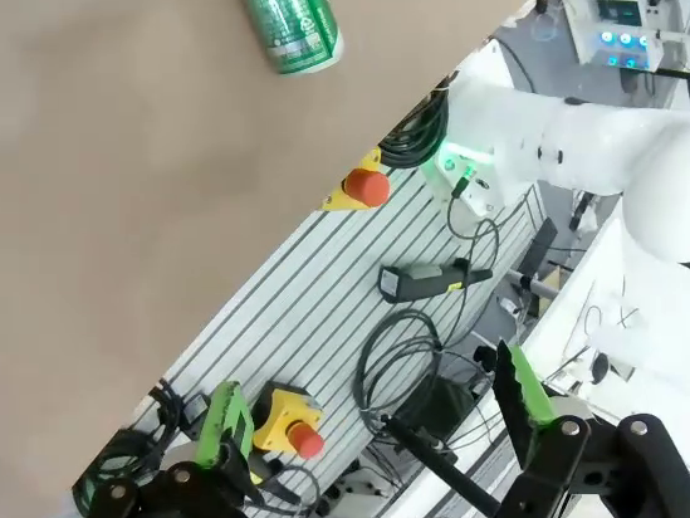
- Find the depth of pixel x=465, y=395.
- 82.0 centimetres from the camera.
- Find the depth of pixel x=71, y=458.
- 31.3 centimetres from the camera.
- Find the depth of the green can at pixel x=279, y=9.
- 26.1 centimetres from the camera.
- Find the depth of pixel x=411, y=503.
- 73.3 centimetres from the camera.
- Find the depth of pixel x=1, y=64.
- 20.2 centimetres from the camera.
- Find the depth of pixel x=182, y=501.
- 8.9 centimetres from the camera.
